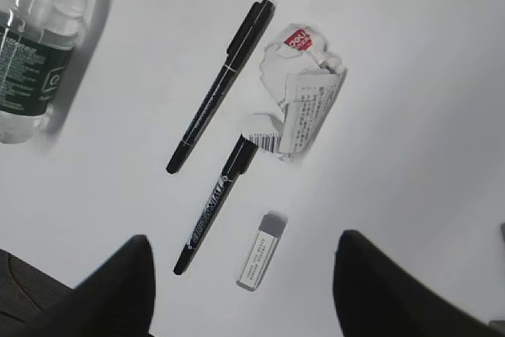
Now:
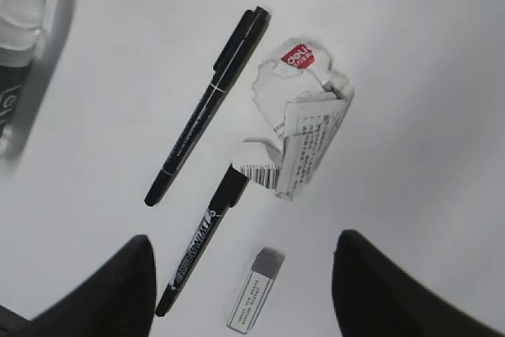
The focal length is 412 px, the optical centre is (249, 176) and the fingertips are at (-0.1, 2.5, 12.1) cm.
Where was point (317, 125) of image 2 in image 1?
[313, 95]
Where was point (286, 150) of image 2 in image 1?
[287, 115]
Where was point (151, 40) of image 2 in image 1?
[175, 29]
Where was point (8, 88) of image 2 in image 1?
[55, 67]
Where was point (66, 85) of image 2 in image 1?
[102, 69]
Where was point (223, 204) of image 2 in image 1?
[234, 170]
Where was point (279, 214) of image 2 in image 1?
[282, 176]
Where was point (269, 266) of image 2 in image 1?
[274, 226]
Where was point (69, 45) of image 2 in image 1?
[105, 34]
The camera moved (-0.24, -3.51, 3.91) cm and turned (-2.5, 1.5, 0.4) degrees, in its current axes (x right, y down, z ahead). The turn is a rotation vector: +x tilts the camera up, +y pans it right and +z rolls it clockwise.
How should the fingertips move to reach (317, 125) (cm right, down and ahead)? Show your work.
Match in image 1: (313, 95)
Lens distortion: small
Without the rotation = (313, 95) rotated by (2.5, -1.5, -0.4) degrees = (302, 76)
Shift in y = 76 - 125 = -49 px
Pixels from centre = 76 - 176 = -100 px
Depth = (focal length * move down - pixels from centre * move ahead) / shift = (412 * (-3.51) - (-100) * 3.91) / (-49) = (-1446.12 - (-391)) / (-49) = -1055.12 / (-49) = 21.5 cm
Right of the camera = (x - centre x) * depth / focal length = (317 - 249) * 21.5 / 412 = 3.5 cm
Down from the camera = (y - centre y) * depth / focal length = (125 - 176) * 21.5 / 412 = -2.7 cm
From the fingertips = (right, down, depth) - fingertips = (3.5, -2.7, 21.5) - (-0.1, 2.5, 12.1) = (3.6, -5.2, 9.4) cm
Between the fingers? no
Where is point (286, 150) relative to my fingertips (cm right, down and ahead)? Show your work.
Match in image 1: (287, 115)
Lens distortion: small
Without the rotation = (287, 115) rotated by (2.5, -1.5, -0.4) degrees = (276, 96)
Shift in y = 96 - 150 = -54 px
Pixels from centre = 96 - 176 = -80 px
Depth = (focal length * move down - pixels from centre * move ahead) / shift = (412 * (-3.51) - (-80) * 3.91) / (-54) = (-1446.12 - (-312.8)) / (-54) = -1133.32 / (-54) = 21.0 cm
Right of the camera = (x - centre x) * depth / focal length = (286 - 249) * 21.0 / 412 = 1.9 cm
Down from the camera = (y - centre y) * depth / focal length = (150 - 176) * 21.0 / 412 = -1.3 cm
From the fingertips = (right, down, depth) - fingertips = (1.9, -1.3, 21.0) - (-0.1, 2.5, 12.1) = (2.0, -3.8, 8.9) cm
Between the fingers? no
